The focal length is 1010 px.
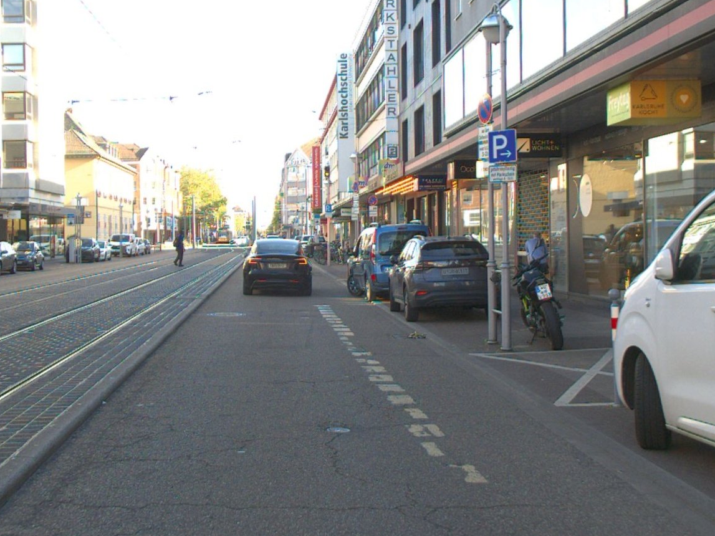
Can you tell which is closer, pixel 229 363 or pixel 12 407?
pixel 12 407

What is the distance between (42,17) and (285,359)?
213 ft

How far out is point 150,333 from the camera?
15.4 m

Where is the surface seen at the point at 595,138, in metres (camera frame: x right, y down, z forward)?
(4.75, -2.47, 20.36)

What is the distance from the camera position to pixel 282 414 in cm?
886

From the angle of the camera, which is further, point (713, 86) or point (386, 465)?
point (713, 86)

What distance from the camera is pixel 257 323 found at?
18566 mm

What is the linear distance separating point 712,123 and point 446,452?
31.9ft

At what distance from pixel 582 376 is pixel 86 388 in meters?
5.34

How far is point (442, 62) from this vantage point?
3286 centimetres

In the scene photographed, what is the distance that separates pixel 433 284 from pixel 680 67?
5.74 m

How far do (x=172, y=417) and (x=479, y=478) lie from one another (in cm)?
313

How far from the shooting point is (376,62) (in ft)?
203

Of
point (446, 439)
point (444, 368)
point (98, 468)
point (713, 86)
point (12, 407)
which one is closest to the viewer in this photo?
point (98, 468)

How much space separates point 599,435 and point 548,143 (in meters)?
13.9

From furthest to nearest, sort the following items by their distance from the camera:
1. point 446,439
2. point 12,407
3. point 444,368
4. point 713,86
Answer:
point 713,86, point 444,368, point 12,407, point 446,439

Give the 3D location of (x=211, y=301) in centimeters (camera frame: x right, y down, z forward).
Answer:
(-361, 78, 2464)

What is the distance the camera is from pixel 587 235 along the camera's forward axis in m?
22.5

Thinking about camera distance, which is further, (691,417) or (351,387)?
(351,387)

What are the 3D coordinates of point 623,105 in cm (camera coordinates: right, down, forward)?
(383, -224, 1474)

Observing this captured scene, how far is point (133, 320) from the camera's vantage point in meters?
18.1

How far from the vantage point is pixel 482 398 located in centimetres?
1001

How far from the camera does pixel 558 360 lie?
1270 cm
